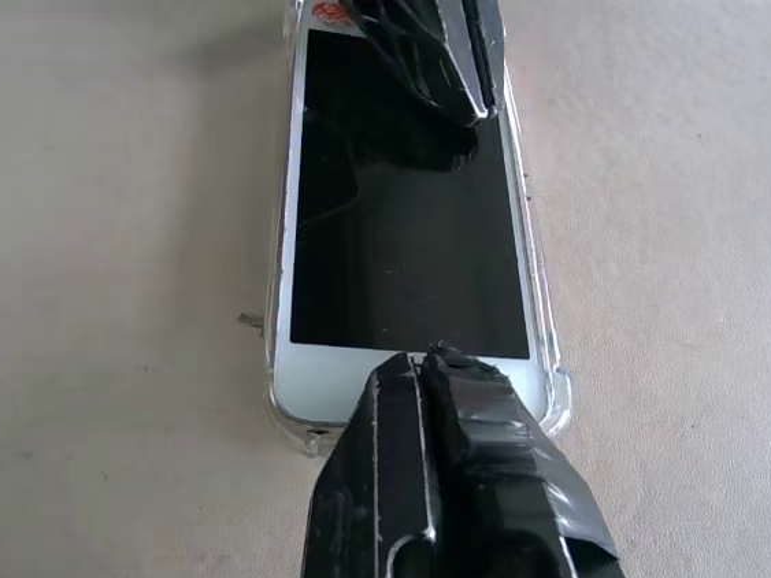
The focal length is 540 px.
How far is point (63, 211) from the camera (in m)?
0.119
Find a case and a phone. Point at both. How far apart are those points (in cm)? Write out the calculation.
Case: pixel (312, 438), depth ~ 9.8 cm
Phone: pixel (404, 254), depth ~ 11.5 cm
Difference in the image plane ~ 4.0 cm
Depth difference = 11.5 - 9.8 = 1.7 cm
Distance = sqrt(difference in the image plane**2 + depth difference**2) = sqrt(4.0**2 + 1.7**2) = 4.3 cm
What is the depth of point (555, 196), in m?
0.132
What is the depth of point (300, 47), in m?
0.133
